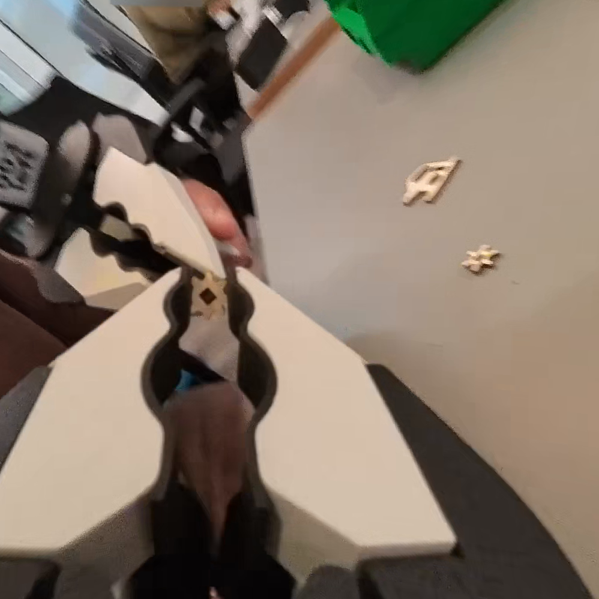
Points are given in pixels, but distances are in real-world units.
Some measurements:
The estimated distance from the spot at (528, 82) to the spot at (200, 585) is 35.2 cm.
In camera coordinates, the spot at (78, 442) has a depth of 7.2 cm.
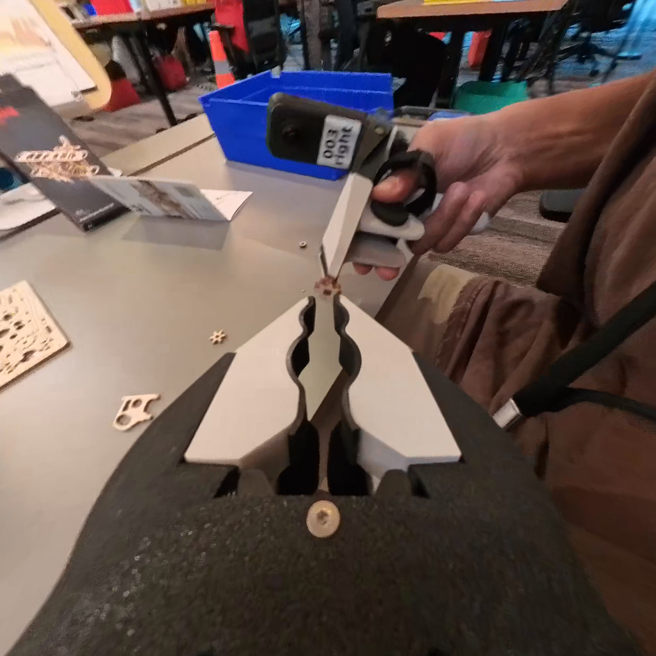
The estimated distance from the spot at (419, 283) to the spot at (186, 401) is 30.5 cm.
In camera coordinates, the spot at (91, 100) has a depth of 46.3 cm.
